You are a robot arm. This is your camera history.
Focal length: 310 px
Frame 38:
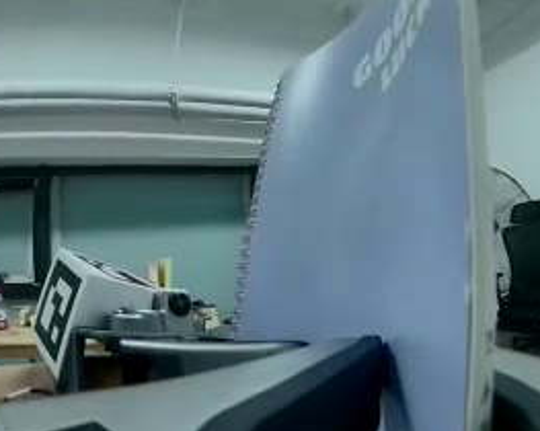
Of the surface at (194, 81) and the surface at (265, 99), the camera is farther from the surface at (194, 81).
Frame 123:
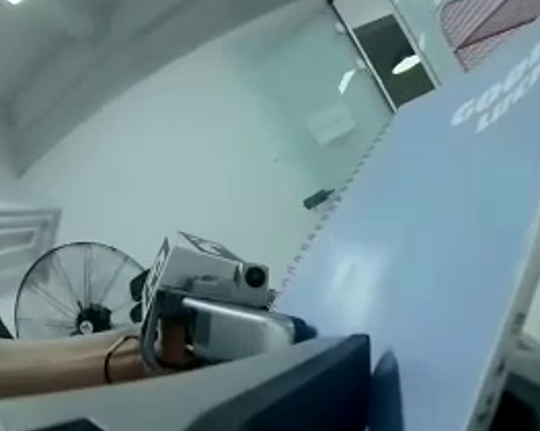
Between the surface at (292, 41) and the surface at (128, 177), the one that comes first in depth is the surface at (292, 41).
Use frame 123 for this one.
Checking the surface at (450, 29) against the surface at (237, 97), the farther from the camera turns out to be the surface at (237, 97).
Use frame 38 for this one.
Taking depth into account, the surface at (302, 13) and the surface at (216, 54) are 0.9 meters apart.
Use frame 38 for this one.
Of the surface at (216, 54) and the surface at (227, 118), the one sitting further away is the surface at (216, 54).
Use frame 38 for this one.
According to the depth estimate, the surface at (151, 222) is 2.6 meters from the camera.
